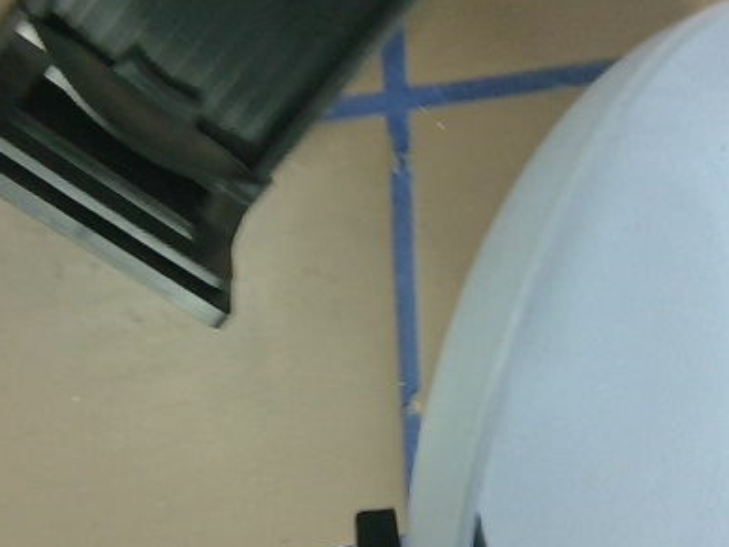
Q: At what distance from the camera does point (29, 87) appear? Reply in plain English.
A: Point (29, 87) appears at a camera distance of 296 millimetres.
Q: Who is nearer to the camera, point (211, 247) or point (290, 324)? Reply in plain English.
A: Looking at point (211, 247) and point (290, 324), the camera sits closer to point (211, 247).
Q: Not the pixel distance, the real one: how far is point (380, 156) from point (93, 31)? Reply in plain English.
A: Measured point to point, point (380, 156) and point (93, 31) are 126 millimetres apart.
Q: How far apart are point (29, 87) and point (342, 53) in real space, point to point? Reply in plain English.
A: The distance of point (29, 87) from point (342, 53) is about 117 millimetres.
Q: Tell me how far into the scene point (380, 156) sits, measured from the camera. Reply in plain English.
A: The distance from the camera to point (380, 156) is 371 millimetres.
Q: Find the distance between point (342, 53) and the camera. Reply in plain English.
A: The z-distance from the camera to point (342, 53) is 338 millimetres.
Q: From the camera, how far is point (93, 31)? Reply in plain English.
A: The range from the camera to point (93, 31) is 313 millimetres.
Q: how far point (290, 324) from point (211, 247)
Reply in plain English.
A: A straight line from point (290, 324) to point (211, 247) would be 89 millimetres long.
